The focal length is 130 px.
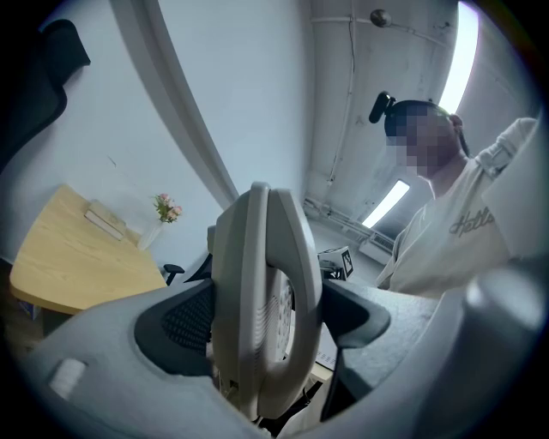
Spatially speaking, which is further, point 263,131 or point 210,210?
point 210,210

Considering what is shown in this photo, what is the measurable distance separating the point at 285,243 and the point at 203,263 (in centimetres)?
137.8

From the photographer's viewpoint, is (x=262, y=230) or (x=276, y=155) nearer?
(x=262, y=230)

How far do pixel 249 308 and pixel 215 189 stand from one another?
114.4 cm

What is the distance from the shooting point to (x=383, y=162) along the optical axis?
1585mm

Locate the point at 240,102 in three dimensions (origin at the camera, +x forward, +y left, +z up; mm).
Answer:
(667, 219, 762)

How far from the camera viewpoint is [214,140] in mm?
673

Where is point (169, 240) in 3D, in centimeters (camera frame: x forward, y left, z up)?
(84.8, 82.1, -17.5)

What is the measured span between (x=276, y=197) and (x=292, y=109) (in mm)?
1566

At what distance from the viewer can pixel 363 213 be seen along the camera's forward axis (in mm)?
2539

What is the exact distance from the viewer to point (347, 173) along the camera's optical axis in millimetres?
2082

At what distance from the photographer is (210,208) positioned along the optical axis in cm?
110.0

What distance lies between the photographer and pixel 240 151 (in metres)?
0.89

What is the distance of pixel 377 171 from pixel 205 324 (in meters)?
2.58

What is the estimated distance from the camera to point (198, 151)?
77.2cm

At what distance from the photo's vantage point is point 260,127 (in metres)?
0.93

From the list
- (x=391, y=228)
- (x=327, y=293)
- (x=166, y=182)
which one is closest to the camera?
(x=327, y=293)

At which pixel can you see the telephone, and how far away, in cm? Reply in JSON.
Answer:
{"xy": [262, 300], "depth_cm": 8.1}
